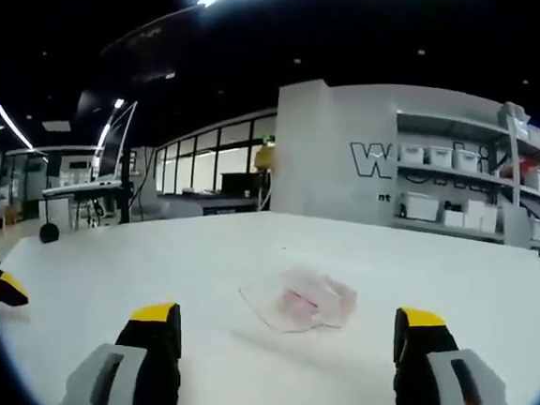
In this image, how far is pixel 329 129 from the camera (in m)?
2.59

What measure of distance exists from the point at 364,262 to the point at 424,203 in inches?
77.46

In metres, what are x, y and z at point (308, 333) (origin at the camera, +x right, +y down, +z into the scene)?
(0.032, 0.111, 0.140)

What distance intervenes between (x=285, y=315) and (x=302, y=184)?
260.8cm

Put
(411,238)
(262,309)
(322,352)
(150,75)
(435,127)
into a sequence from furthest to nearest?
(435,127) > (411,238) > (150,75) > (262,309) > (322,352)

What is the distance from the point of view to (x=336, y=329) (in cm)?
14.3

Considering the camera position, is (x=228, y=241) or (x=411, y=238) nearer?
(x=228, y=241)

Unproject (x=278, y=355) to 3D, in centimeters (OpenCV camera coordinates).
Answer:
(0.5, 11.1, 11.3)

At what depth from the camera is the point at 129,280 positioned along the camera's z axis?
0.639 feet

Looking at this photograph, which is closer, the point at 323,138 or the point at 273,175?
the point at 323,138

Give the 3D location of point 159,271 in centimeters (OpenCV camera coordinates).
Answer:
(-16.0, 9.5, 24.1)

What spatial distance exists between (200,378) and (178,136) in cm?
582.0

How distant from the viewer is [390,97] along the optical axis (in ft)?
6.88

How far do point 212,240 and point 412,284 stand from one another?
401mm

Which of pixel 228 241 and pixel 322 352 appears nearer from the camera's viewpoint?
pixel 322 352

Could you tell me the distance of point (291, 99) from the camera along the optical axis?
275.5 cm

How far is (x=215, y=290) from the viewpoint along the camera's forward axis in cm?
21.1

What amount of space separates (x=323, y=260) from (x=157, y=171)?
6.43 m

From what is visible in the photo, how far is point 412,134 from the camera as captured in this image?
1.95 metres

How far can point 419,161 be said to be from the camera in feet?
5.26

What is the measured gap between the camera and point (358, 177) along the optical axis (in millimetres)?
2404

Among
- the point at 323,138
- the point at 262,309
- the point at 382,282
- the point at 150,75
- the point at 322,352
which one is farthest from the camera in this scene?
the point at 323,138

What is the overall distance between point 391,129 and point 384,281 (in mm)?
2610
